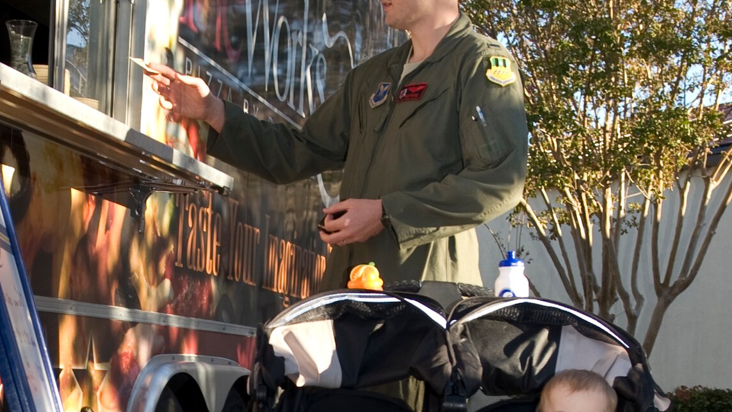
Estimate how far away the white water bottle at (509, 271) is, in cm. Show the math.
Opposite edges: (512, 250), (512, 297)
Actual size ≈ 15.1 cm
Apparent size = 297 − 250 = 47 px
Focal length ≈ 1290 px
Distance from the camera = focal length × actual size ÷ apparent size = 1290 × 15.1 ÷ 47 = 414.4 cm
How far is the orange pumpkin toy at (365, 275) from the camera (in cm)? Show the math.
Opposite edges: (347, 282), (383, 281)
Actual size ≈ 10.6 cm
Apparent size = √((383 − 347)² + (282 − 281)²) = 36 px
Distance from the camera = focal length × actual size ÷ apparent size = 1290 × 10.6 ÷ 36 = 379.8 cm
